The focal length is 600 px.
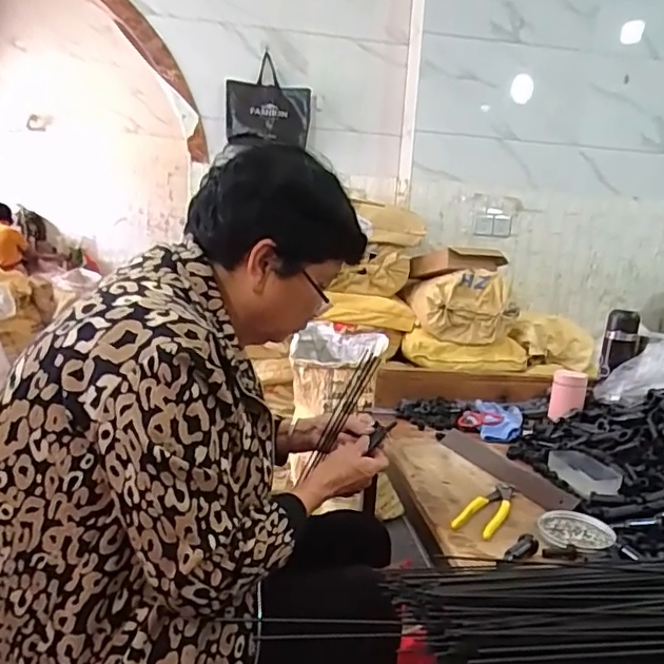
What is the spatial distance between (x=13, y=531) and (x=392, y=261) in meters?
1.783

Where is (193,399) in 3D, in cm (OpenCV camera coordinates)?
(-14.6, 7.3, 64.0)

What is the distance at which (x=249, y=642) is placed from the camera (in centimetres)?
71.5

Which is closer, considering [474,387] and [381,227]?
[474,387]

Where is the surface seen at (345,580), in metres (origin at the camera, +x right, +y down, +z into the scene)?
(0.019, 0.353, 0.829)

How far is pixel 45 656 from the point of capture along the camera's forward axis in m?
0.666

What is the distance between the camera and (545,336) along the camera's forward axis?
2243 millimetres

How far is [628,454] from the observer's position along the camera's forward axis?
0.863m

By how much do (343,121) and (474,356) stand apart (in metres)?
1.281

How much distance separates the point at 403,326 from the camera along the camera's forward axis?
229.9 cm

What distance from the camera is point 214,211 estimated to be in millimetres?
746

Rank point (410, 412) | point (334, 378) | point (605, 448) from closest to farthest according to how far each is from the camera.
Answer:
point (605, 448) < point (410, 412) < point (334, 378)

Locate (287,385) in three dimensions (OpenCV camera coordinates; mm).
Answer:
(-168, 205, 2288)

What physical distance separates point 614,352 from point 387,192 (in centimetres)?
178.7

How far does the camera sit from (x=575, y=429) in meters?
0.997

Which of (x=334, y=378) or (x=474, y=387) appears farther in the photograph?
(x=334, y=378)

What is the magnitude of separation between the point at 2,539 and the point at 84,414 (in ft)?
0.626

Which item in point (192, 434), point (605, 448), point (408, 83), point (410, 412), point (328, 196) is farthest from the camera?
point (408, 83)

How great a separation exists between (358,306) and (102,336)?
1.702 metres

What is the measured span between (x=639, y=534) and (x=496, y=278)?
157.4 centimetres

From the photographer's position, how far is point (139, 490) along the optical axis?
0.625 m

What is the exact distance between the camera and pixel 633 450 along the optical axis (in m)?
0.864

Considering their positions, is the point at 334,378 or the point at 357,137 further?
the point at 357,137
